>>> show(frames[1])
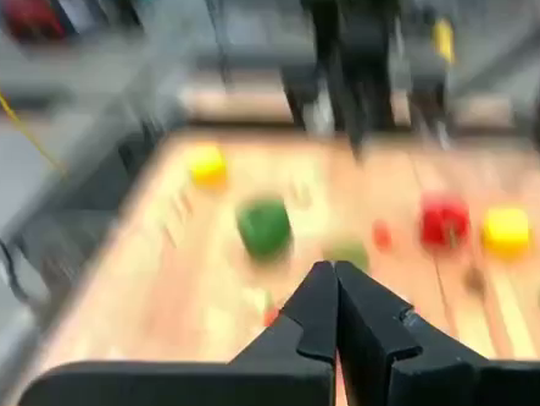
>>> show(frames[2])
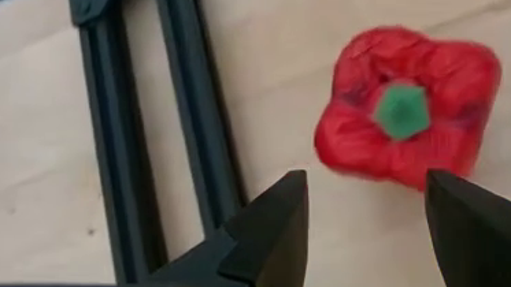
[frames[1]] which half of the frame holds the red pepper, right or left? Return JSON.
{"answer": "right"}
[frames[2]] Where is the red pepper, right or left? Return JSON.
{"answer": "right"}
